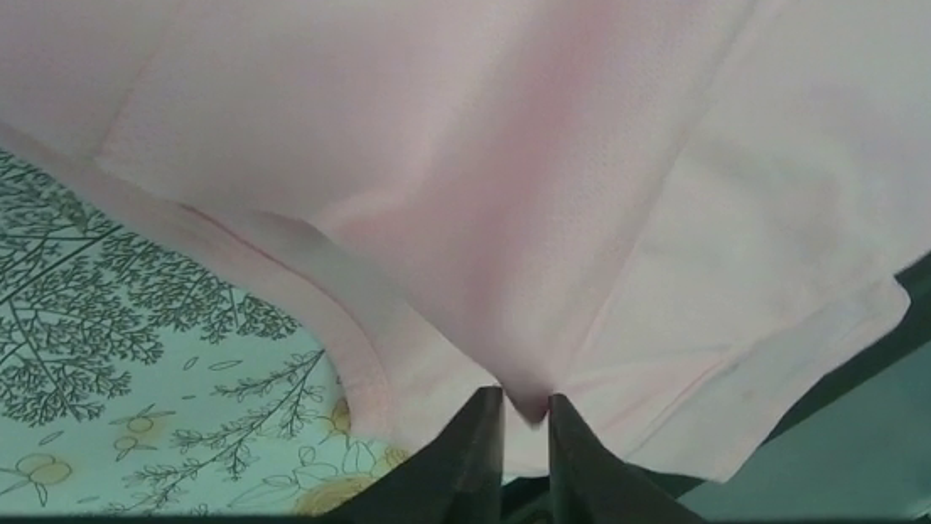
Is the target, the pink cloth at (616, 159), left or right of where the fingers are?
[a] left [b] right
b
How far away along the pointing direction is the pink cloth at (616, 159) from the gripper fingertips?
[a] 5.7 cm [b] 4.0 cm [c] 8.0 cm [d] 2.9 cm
a
